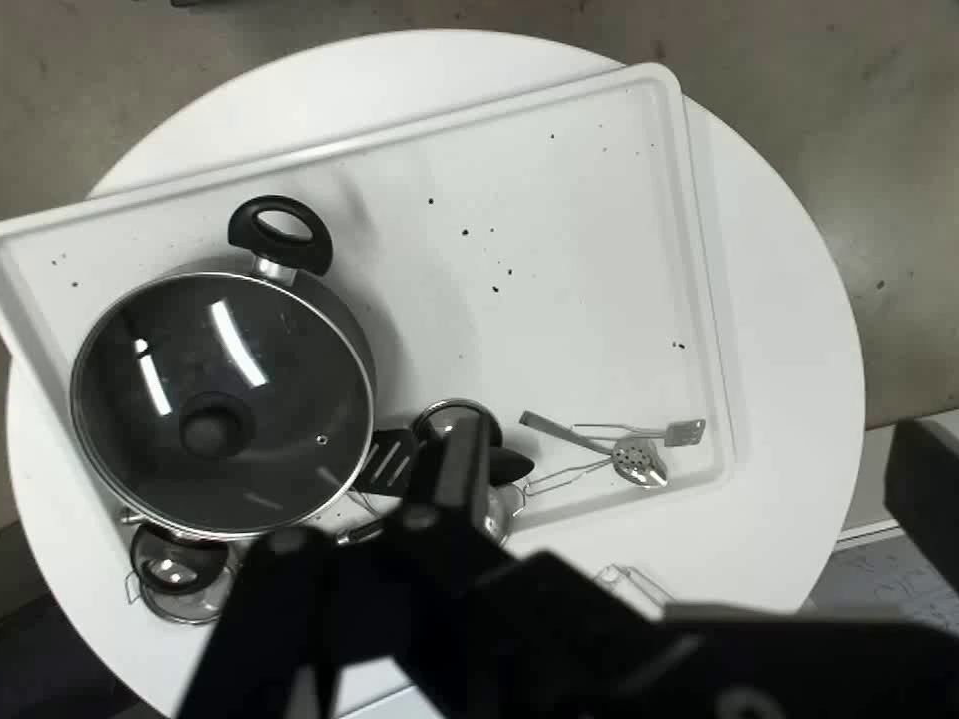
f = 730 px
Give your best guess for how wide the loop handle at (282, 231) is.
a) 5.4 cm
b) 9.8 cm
a) 5.4 cm
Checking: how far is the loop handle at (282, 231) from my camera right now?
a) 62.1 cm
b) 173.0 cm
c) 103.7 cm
a) 62.1 cm
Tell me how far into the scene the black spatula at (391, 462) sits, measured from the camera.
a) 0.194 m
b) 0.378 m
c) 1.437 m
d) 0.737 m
d) 0.737 m
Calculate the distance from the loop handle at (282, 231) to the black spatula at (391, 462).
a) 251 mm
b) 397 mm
a) 251 mm
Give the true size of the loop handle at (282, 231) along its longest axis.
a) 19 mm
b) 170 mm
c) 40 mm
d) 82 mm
d) 82 mm
